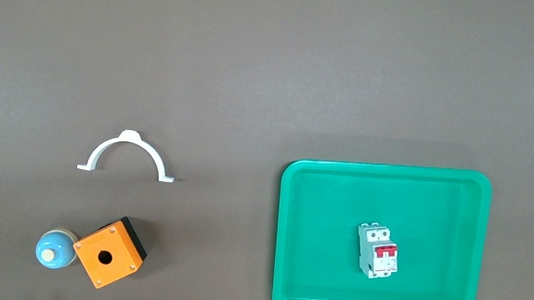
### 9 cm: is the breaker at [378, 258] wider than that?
no

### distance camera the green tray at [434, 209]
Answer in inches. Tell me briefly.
From the viewpoint of this photo, the green tray at [434, 209] is 23 in away.

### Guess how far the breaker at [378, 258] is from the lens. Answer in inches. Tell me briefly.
The breaker at [378, 258] sits 21 in from the camera.

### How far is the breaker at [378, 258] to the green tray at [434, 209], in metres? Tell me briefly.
The breaker at [378, 258] and the green tray at [434, 209] sit about 0.15 m from each other.

